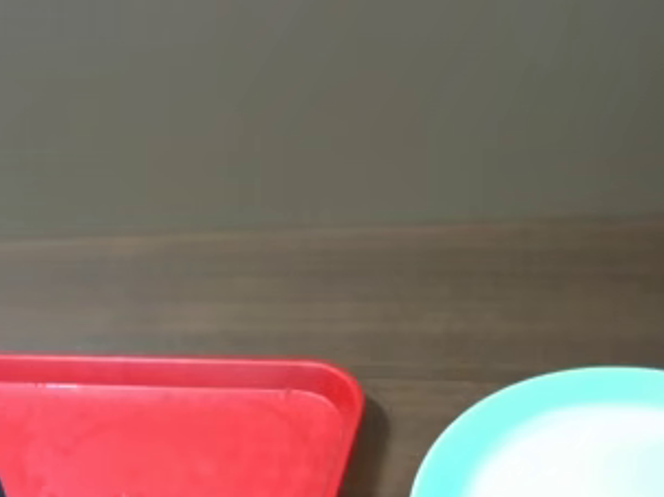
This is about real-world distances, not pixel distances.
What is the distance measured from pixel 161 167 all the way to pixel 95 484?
14.08 inches

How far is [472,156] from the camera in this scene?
603 mm

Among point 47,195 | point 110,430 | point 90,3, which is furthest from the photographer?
point 47,195

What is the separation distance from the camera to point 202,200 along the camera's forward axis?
2.226 ft

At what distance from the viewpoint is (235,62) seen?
0.61 metres

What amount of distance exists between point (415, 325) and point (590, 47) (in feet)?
0.85

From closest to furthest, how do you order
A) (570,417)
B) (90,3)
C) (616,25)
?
1. (570,417)
2. (616,25)
3. (90,3)

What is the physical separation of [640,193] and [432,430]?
12.64 inches

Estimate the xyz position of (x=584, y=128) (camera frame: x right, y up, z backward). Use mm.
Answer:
(205, 98, -573)

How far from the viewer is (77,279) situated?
2.083 feet

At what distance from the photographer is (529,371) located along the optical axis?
421mm

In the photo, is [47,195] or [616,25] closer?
[616,25]

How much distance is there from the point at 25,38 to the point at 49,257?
0.20 m

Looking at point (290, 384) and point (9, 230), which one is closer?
point (290, 384)

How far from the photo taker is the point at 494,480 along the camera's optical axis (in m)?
0.33

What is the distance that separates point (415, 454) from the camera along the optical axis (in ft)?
1.21

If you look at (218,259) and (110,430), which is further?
(218,259)

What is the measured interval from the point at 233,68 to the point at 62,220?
9.88 inches

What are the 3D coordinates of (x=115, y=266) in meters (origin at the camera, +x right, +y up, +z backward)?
(-0.196, -0.016, -0.648)

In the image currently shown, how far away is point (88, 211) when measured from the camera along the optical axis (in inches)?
28.09

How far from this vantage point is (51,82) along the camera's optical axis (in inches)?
25.90

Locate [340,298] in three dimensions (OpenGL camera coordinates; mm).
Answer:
(7, -38, -533)

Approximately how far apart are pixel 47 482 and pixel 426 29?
0.42 meters
